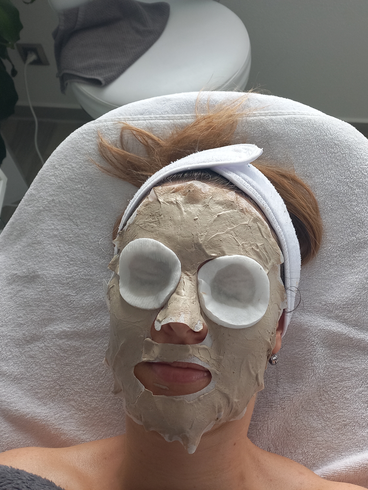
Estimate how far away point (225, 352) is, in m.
0.325
